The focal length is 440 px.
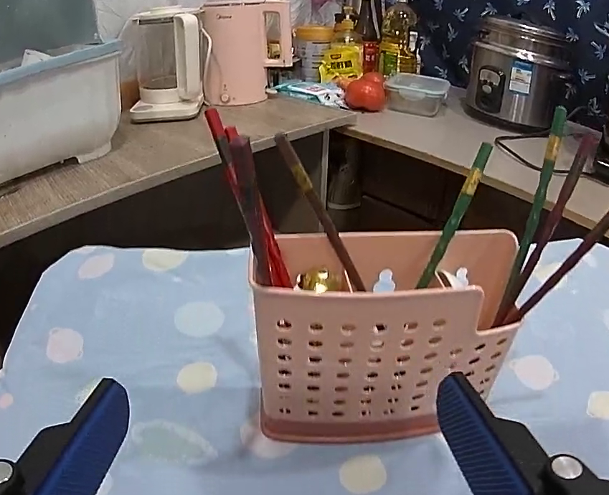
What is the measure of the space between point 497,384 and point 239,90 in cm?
78.1

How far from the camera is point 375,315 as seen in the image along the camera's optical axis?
24.8cm

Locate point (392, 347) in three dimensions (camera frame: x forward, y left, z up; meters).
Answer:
(0.266, -0.055, -0.062)

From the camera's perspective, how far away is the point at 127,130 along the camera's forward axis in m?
0.774

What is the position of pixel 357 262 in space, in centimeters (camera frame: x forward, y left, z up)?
(30.5, -3.7, -1.0)

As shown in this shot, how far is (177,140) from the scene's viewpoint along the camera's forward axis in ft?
2.377

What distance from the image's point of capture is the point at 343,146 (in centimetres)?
102.0

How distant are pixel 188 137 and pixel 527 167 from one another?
0.632 m

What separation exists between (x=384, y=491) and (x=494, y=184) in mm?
576

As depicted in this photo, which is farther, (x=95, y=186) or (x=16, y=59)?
(x=16, y=59)

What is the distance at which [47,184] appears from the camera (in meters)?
0.572

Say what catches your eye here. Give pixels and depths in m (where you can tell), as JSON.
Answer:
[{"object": "pink utensil holder", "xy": [369, 351], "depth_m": 0.266}, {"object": "green chopsticks", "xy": [459, 214], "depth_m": 0.291}, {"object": "gold spoon", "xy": [319, 280]}, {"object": "dark chopstick", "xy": [333, 232], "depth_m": 0.287}, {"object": "red chopsticks", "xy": [240, 193]}]

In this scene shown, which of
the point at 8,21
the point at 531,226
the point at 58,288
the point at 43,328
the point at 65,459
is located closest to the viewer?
the point at 65,459

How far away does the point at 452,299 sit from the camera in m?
0.247

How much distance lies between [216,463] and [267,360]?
0.325ft

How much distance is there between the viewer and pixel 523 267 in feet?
0.961

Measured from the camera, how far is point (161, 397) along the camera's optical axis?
1.127 feet

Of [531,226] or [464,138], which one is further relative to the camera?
[464,138]
